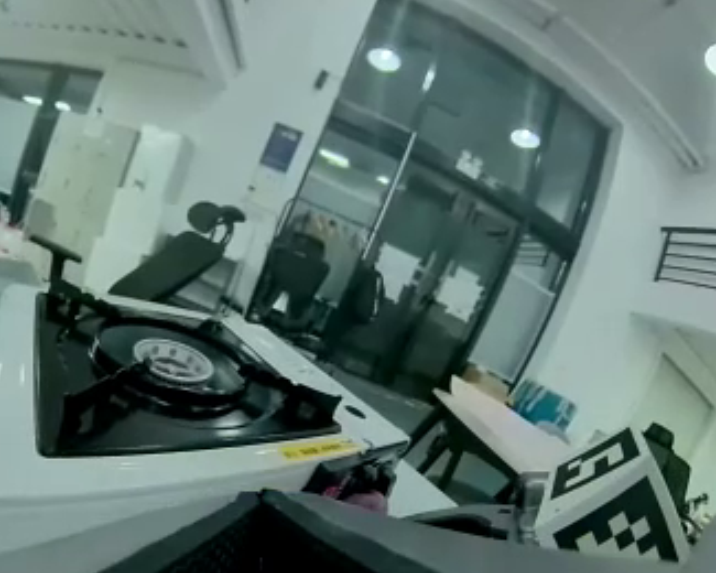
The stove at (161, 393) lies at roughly 174 millimeters from the camera.
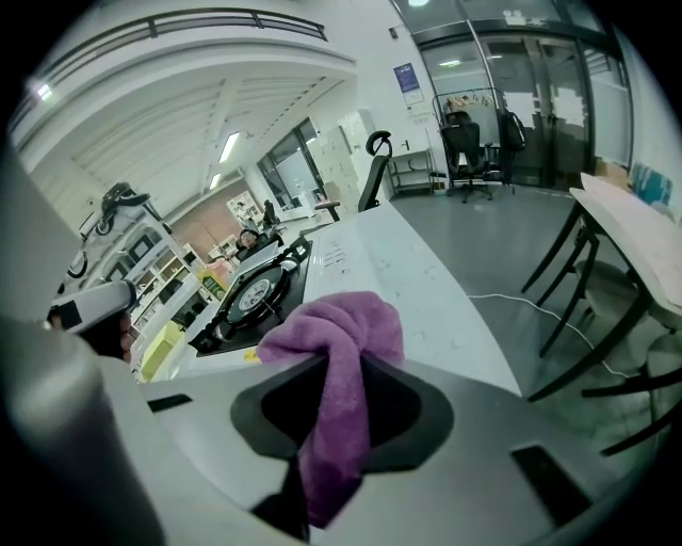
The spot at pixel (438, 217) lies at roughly 1825 millimeters from the camera.
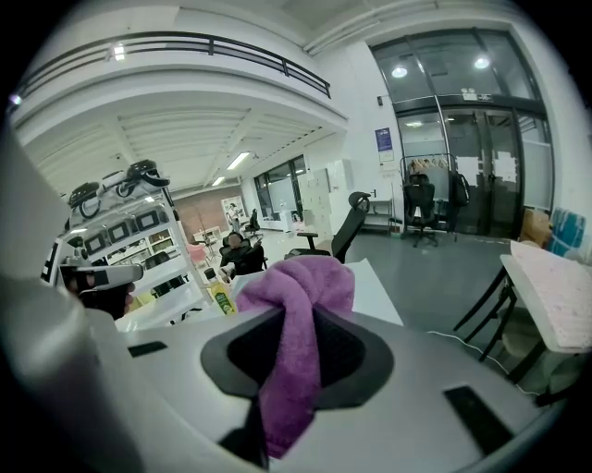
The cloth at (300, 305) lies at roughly 93 millimeters from the camera.
